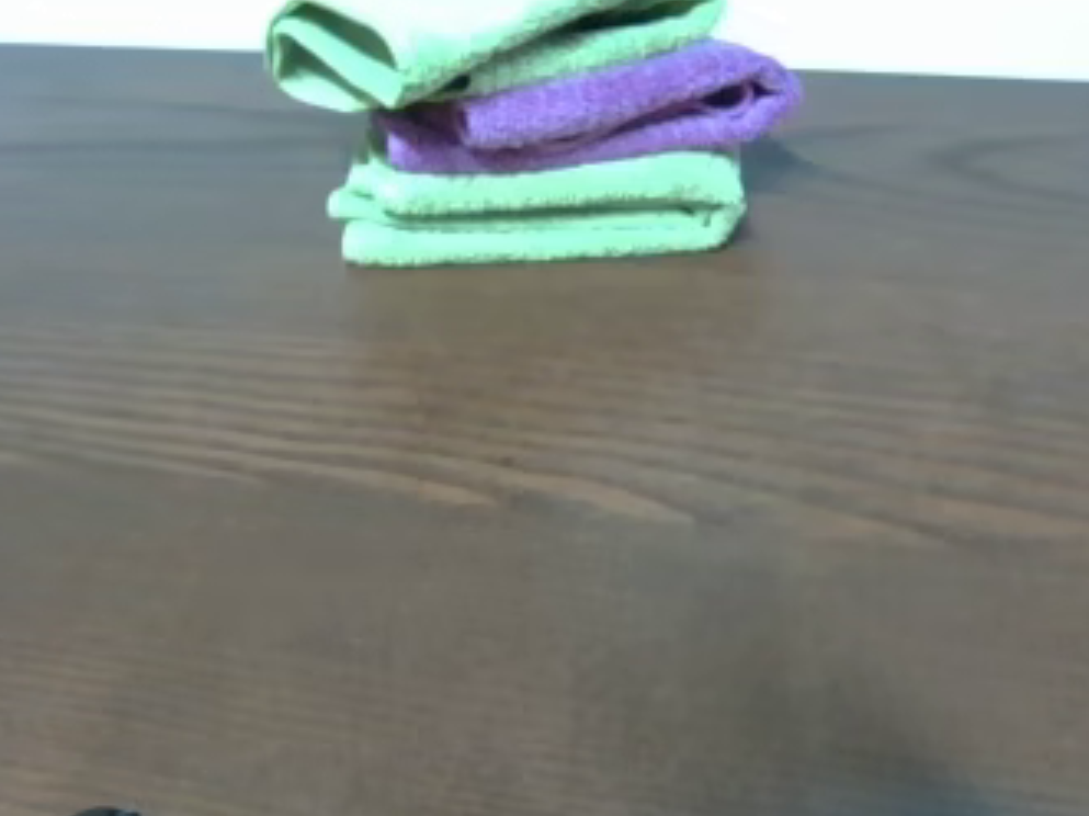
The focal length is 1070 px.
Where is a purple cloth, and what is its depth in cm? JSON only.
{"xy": [699, 97], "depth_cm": 41.3}
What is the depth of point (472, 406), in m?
0.36
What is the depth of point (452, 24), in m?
0.36
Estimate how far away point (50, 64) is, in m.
0.60
